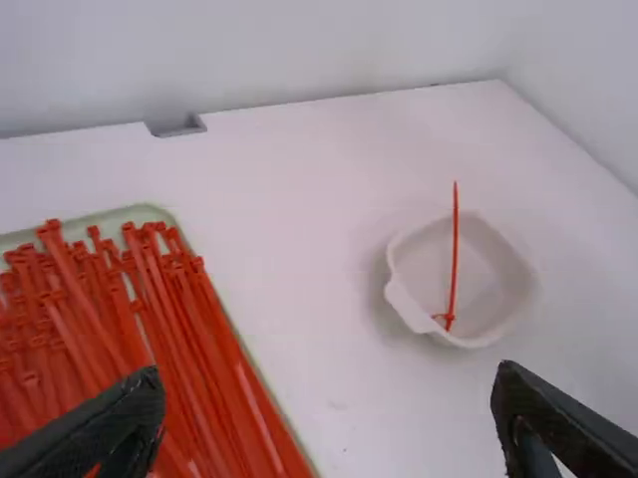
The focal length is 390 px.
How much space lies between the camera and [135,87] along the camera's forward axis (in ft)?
1.42

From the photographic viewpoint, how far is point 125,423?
0.248ft

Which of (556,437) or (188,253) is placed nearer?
(556,437)

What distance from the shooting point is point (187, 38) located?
0.43 m

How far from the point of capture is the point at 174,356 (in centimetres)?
30.0

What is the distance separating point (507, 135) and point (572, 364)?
47.9cm

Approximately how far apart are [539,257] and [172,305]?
49.1cm

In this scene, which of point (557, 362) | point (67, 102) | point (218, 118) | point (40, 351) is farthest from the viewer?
point (218, 118)

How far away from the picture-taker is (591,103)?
0.81 metres

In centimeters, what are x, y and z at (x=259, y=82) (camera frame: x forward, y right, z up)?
(53.3, -9.4, 22.1)

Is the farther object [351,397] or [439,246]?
[439,246]

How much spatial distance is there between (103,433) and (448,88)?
866 mm

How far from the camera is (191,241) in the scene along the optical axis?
0.38 meters

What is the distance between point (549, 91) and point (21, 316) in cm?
101.4

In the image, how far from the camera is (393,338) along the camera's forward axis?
0.39 metres

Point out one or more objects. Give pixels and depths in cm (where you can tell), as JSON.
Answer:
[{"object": "pale green tray", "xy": [150, 213], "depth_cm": 37.4}, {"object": "small grey bracket", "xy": [178, 128], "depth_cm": 49.3}, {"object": "fastened red cable tie", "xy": [455, 260]}, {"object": "white bowl", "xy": [498, 250], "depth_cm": 48.8}]

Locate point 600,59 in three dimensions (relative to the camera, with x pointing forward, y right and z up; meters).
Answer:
(0.780, 0.553, 0.372)

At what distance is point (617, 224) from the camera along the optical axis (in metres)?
0.69
